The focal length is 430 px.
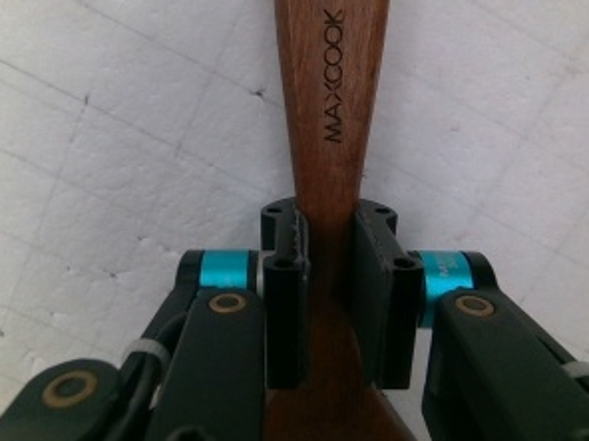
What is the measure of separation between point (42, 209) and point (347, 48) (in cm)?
8.0

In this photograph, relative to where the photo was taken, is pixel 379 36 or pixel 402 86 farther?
pixel 402 86

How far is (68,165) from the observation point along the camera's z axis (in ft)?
0.329

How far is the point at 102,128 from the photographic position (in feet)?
0.322

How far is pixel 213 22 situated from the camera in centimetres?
9.3

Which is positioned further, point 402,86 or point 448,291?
point 402,86

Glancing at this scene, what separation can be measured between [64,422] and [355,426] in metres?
0.068

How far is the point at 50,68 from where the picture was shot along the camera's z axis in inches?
3.72

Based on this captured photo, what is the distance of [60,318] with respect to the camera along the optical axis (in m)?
0.111

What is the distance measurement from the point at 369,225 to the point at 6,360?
10.3cm

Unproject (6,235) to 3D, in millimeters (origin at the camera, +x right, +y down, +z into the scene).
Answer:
(-71, 4, 104)

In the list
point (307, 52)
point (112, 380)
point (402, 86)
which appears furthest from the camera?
point (402, 86)

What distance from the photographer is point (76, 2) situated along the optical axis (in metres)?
0.091

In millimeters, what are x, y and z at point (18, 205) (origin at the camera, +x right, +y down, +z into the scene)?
(-67, -4, 102)

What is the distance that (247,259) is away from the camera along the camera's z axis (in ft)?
0.247

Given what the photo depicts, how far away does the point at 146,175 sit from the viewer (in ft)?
0.333

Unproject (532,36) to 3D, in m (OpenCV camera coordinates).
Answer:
(0.053, -0.041, 0.096)

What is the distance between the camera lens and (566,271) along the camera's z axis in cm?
11.1

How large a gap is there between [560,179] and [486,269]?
4.8 centimetres

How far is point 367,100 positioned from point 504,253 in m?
0.057

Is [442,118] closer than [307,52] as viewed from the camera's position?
No

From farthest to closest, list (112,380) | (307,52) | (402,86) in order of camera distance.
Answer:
1. (402,86)
2. (307,52)
3. (112,380)

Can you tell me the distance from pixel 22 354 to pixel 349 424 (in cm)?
8.7
